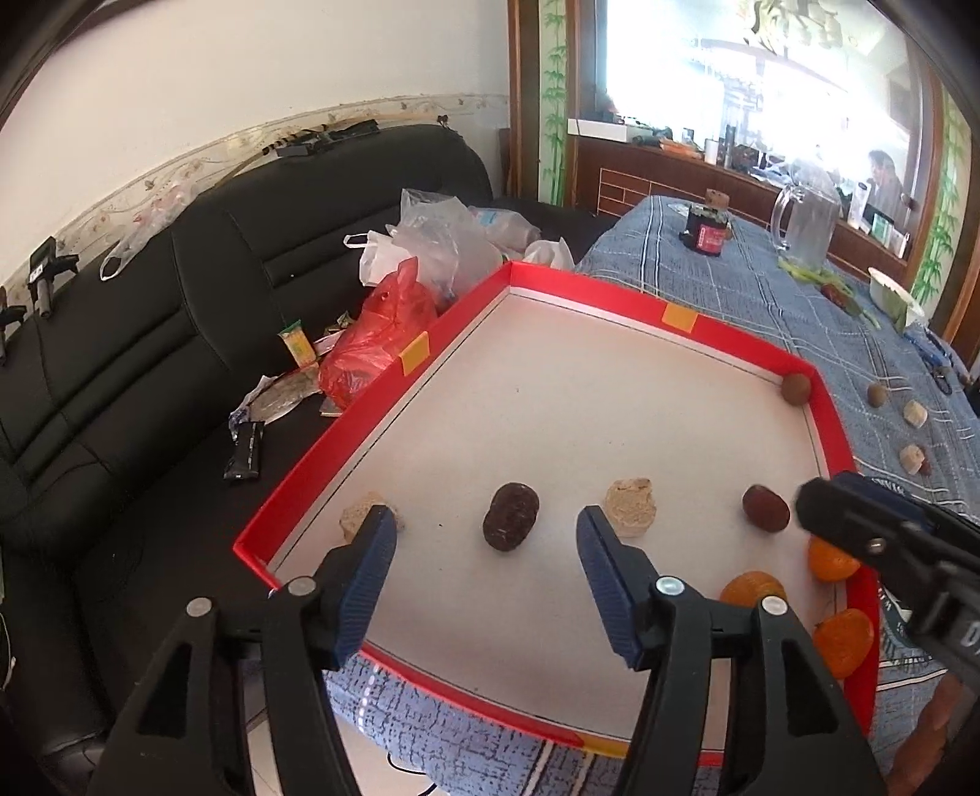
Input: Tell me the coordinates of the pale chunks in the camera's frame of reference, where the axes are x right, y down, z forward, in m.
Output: (0.056, 0.036, 0.137)
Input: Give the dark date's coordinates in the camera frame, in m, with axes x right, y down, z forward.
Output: (0.009, 0.037, 0.133)
